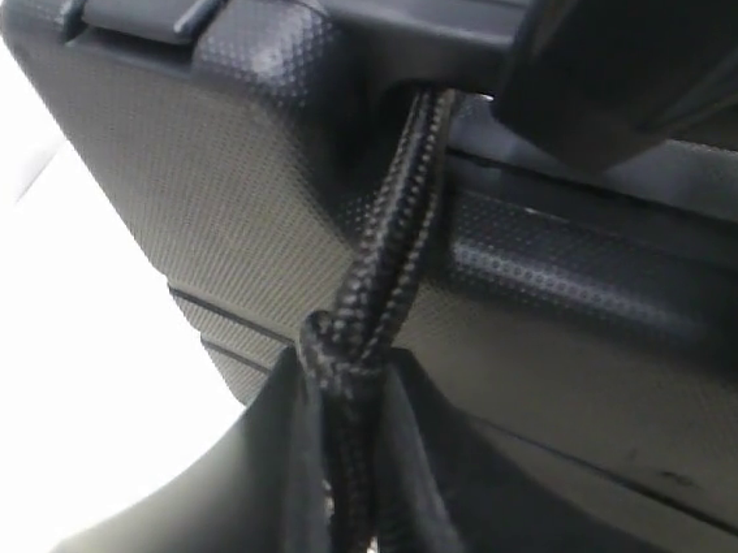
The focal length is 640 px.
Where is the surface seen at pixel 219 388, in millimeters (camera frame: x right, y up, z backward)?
(-84, -63, -361)

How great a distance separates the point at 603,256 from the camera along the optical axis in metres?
0.118

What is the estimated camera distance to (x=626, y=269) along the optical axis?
11.7cm

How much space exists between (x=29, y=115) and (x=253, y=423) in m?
0.430

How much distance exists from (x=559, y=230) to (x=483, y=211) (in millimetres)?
14

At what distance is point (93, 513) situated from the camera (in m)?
0.342

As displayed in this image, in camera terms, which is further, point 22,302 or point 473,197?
point 22,302

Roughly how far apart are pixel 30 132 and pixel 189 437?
249 millimetres

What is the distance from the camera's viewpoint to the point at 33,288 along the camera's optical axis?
16.98 inches

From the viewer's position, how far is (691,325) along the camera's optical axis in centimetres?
11.4

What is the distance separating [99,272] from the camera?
0.424m

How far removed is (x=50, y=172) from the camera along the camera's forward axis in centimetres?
46.6

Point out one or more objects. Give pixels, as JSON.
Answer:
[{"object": "braided cord", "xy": [396, 223]}]

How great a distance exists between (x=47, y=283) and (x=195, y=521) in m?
0.421

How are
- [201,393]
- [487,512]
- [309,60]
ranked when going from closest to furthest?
[487,512]
[309,60]
[201,393]

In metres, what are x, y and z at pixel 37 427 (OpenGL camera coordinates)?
(-0.194, -0.088, -0.376)

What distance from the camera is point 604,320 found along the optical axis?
0.388 ft

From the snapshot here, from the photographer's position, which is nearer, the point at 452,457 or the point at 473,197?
the point at 452,457
